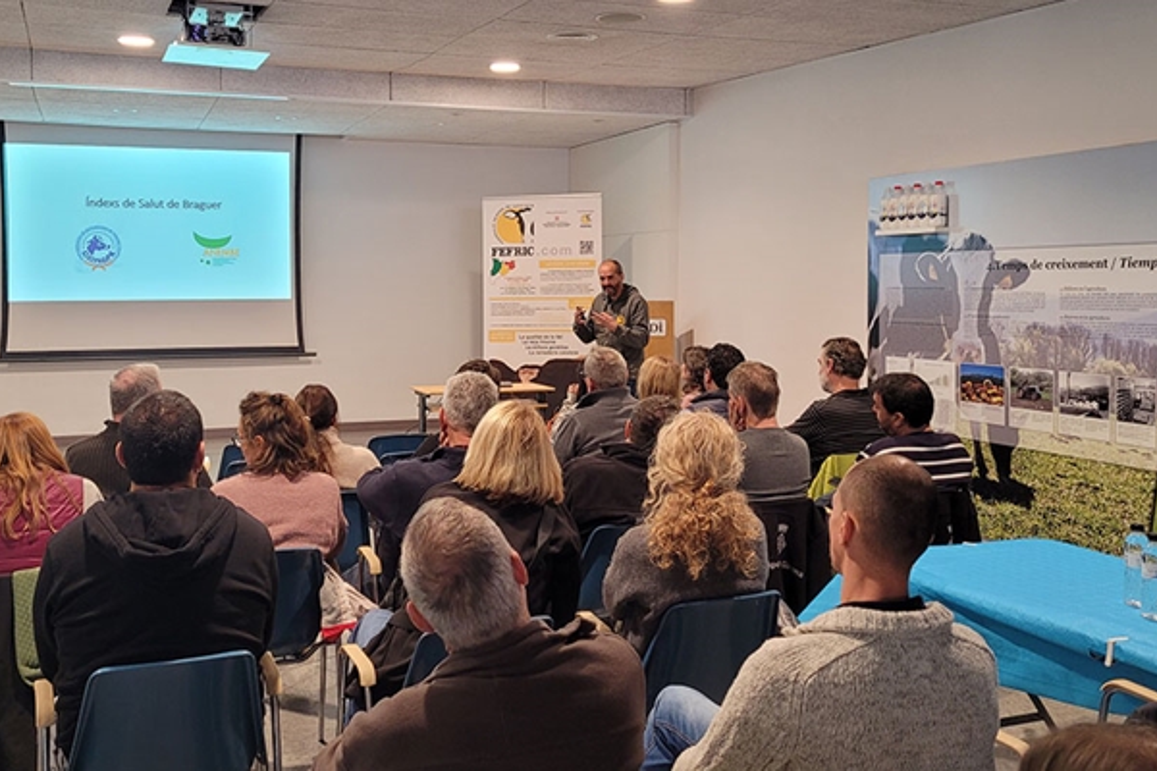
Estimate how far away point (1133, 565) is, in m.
2.867
